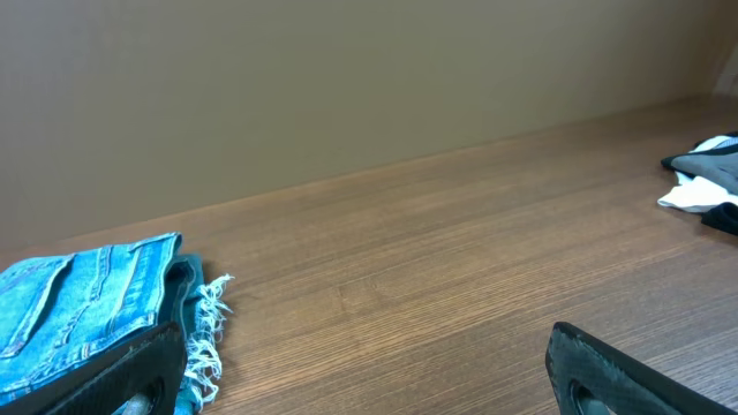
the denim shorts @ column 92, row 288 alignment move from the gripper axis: left: 258 millimeters / down: 147 millimeters
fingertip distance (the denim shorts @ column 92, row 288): 361 millimeters
